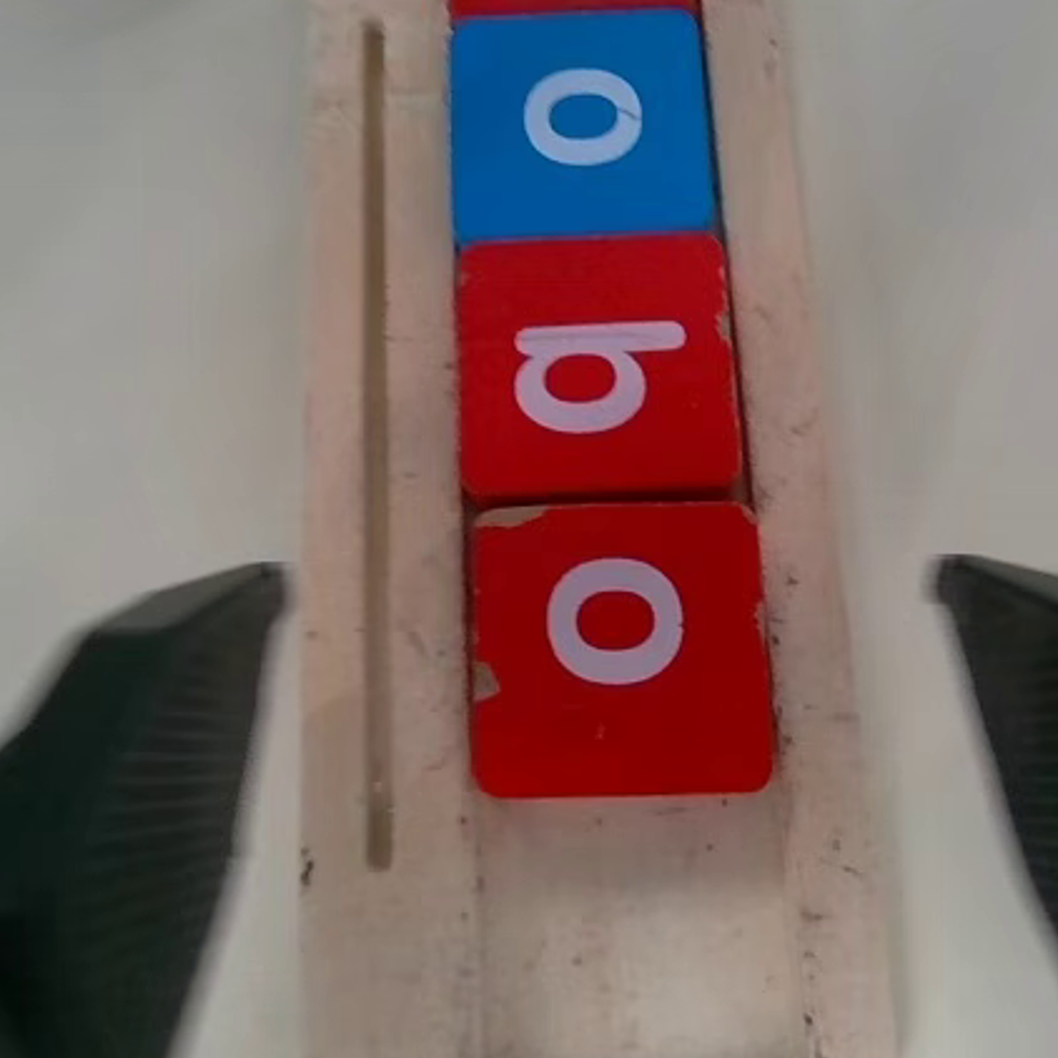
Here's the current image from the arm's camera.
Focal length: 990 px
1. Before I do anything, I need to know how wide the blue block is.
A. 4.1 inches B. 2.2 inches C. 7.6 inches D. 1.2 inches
D
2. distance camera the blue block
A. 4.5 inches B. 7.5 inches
A
